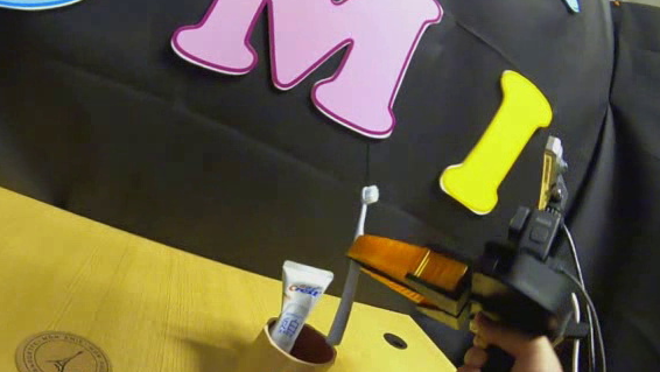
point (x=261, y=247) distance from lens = 588 mm
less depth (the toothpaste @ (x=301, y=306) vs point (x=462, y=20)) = the toothpaste @ (x=301, y=306)
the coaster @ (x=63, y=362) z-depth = 221 mm
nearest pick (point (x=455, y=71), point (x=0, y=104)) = point (x=0, y=104)
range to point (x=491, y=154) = 674 mm
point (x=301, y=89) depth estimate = 514 mm
